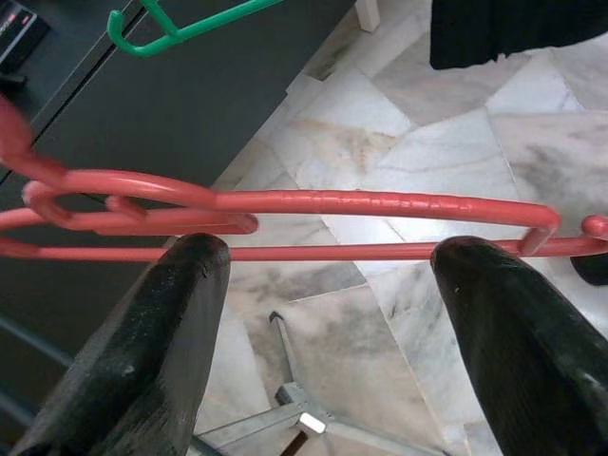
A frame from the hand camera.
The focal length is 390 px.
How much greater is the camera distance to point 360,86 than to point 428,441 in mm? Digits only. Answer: 279
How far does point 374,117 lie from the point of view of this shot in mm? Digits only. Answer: 946
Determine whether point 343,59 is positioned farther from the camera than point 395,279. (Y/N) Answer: Y
